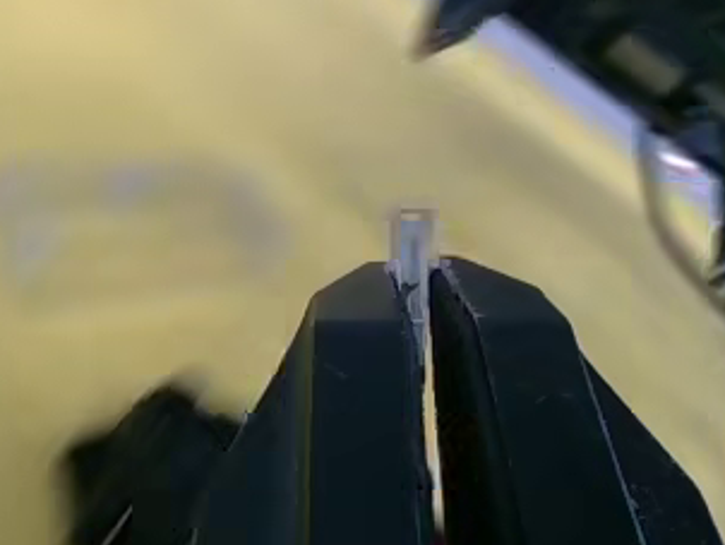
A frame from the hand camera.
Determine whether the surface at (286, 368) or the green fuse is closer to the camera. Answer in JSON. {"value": null}
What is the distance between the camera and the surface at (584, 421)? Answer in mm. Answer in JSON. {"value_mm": 68}
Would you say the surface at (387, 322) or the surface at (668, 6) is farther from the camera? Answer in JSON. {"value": "surface at (668, 6)"}
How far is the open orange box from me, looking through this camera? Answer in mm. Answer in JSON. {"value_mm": null}
